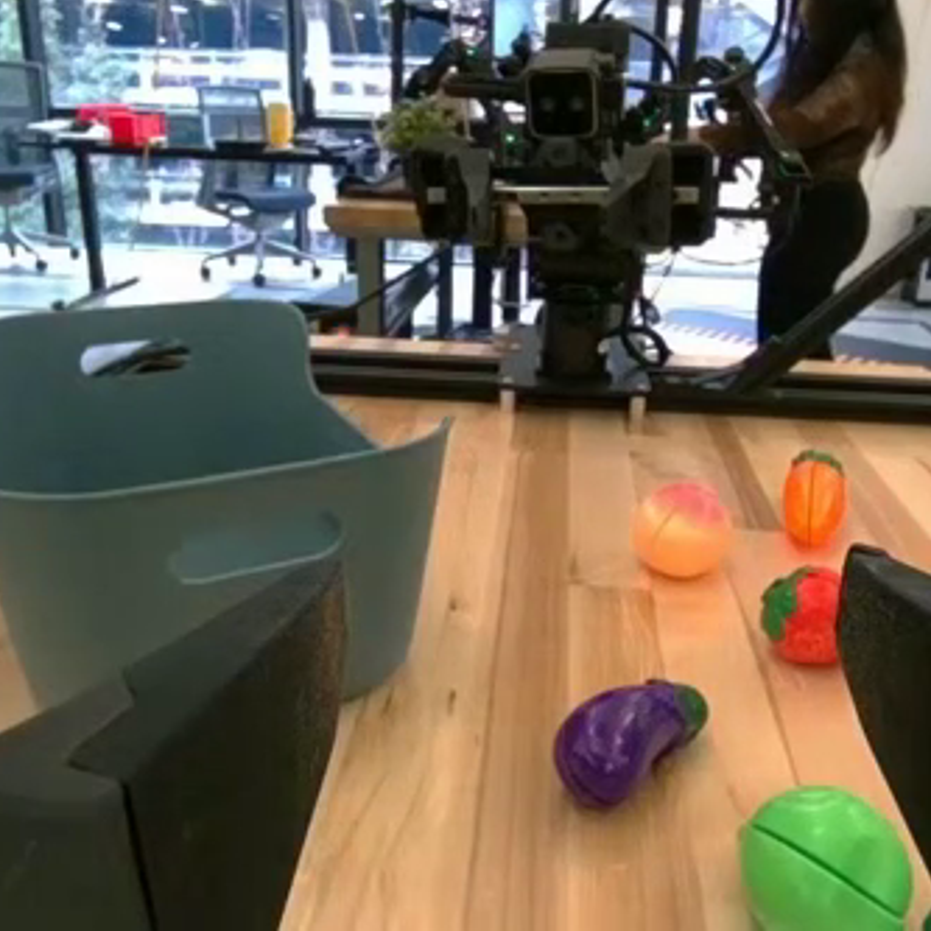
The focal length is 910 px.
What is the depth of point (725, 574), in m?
0.50
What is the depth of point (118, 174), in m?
4.25
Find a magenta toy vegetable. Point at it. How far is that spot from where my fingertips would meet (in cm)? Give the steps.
Where the fingertips would meet: at (587, 595), depth ≈ 11.0 cm
Magenta toy vegetable: at (636, 722), depth ≈ 33.5 cm
Forward = object depth - fingertip depth = 33.5 - 11.0 = 22.5 cm
Right of the fingertips ≈ 3.9 cm
Down from the fingertips ≈ 8.7 cm
Distance = √(forward² + right² + down²) = √(22.5² + 3.9² + 8.7²) = 24.4 cm
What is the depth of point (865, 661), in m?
0.10
